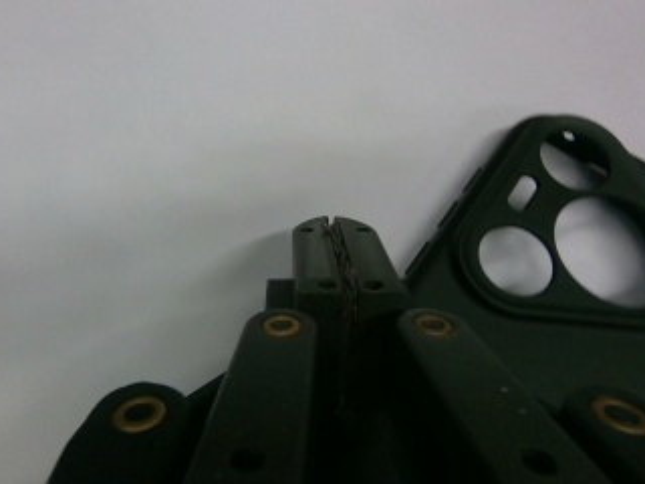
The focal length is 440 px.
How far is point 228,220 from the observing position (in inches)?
4.49

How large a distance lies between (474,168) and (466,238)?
0.03m

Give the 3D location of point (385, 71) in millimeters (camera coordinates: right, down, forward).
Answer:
(20, -54, 140)

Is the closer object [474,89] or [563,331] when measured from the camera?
[563,331]

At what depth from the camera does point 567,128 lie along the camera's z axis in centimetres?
11.7

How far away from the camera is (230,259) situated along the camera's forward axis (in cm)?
11.0

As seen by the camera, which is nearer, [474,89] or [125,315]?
[125,315]

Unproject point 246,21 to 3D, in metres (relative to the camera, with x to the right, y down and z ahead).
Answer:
(-0.025, -0.074, 0.144)

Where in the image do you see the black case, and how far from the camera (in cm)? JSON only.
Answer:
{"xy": [591, 303], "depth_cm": 10.5}

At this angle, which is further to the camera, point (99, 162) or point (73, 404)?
point (99, 162)

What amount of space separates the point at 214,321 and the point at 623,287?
0.10m

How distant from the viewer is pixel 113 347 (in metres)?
0.10

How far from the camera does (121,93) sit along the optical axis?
0.13 m

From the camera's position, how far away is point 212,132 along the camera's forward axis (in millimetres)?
125

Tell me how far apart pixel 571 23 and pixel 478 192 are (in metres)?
0.09

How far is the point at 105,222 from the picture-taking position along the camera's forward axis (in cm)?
11.1

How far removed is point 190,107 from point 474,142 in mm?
84

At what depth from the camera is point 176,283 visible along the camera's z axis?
0.11m
